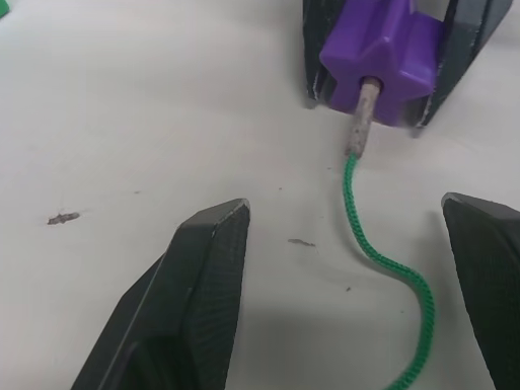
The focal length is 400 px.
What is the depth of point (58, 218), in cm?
10.6
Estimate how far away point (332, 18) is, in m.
0.109
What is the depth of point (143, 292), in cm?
6.4
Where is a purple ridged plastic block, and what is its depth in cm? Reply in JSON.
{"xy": [382, 40], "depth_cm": 10.2}
